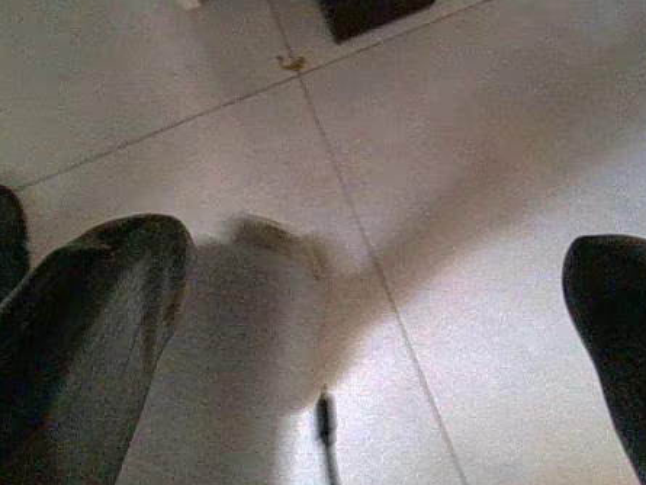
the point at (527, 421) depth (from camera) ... 63.1 centimeters
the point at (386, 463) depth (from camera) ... 63.4 centimeters
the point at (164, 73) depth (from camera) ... 59.1 centimeters
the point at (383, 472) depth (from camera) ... 63.5 centimeters
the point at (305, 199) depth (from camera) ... 60.6 centimeters
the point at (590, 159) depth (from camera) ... 60.9 centimeters
